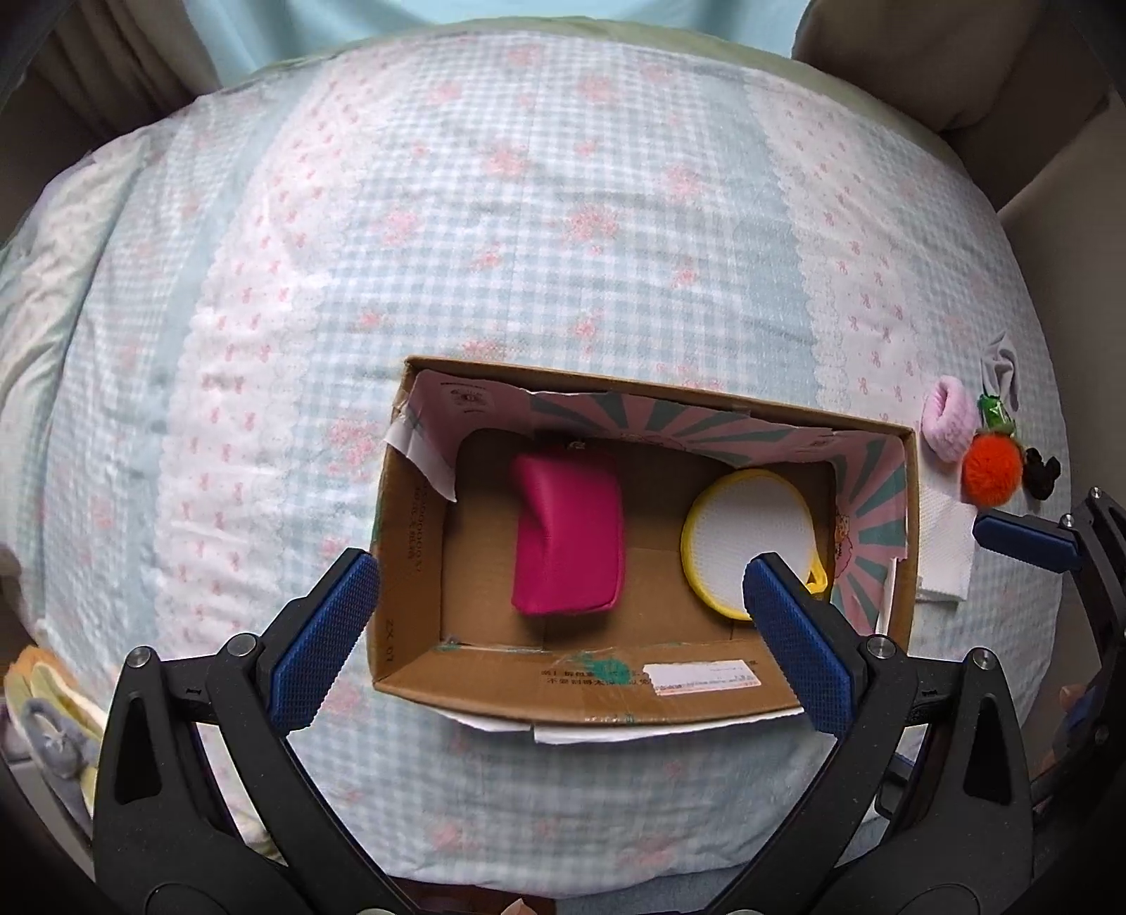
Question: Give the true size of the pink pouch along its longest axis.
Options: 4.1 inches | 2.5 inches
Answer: 4.1 inches

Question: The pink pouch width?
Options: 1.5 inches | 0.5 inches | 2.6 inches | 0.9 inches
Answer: 2.6 inches

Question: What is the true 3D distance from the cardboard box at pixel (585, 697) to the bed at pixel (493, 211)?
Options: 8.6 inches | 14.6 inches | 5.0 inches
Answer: 14.6 inches

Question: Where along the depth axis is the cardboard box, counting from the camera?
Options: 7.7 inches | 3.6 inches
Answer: 7.7 inches

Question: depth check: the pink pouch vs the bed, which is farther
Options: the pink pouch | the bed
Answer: the bed

